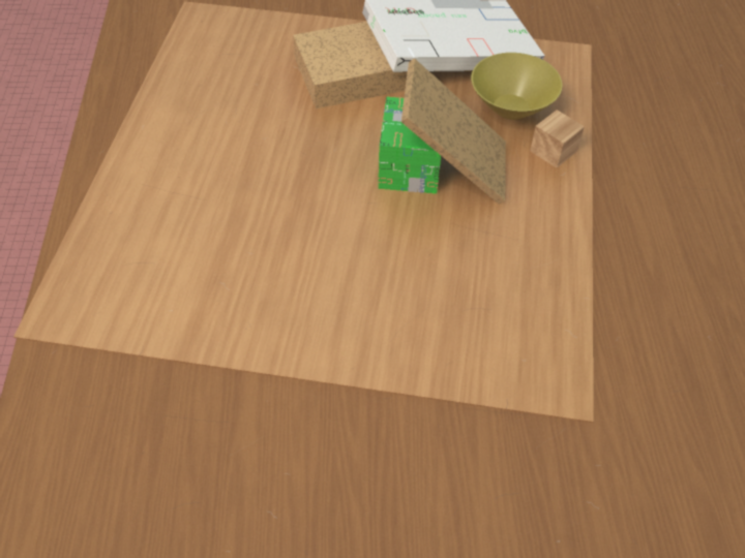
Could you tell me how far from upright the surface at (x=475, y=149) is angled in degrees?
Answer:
46°
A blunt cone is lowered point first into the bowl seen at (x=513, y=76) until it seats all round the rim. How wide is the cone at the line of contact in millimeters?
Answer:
80 millimetres
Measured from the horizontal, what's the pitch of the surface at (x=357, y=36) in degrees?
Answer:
0°
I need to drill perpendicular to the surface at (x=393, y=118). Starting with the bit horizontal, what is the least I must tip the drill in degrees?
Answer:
90°
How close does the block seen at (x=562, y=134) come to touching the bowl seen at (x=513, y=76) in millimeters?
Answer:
8 millimetres
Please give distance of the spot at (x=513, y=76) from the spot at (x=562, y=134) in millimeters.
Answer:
100 millimetres
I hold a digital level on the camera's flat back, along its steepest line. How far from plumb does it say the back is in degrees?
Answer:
53°
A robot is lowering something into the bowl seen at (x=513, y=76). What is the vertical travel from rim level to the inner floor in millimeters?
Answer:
30 millimetres
